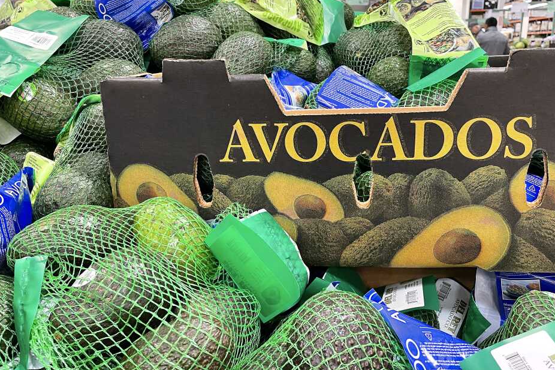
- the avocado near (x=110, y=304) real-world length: 0.10 m
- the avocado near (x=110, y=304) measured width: 0.06 m
